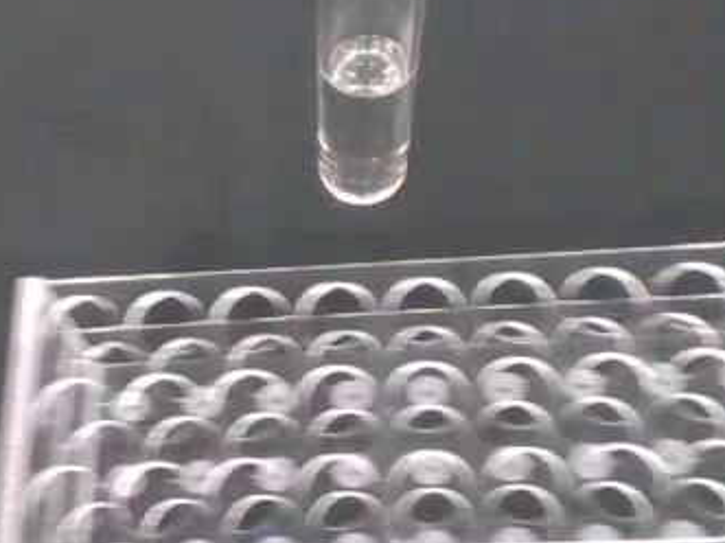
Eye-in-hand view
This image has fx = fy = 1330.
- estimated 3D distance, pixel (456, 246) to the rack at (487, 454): 0.073 m
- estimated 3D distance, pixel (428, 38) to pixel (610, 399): 0.150 m
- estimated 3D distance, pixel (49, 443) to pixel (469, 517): 0.127 m
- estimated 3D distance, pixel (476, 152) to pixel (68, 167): 0.145 m
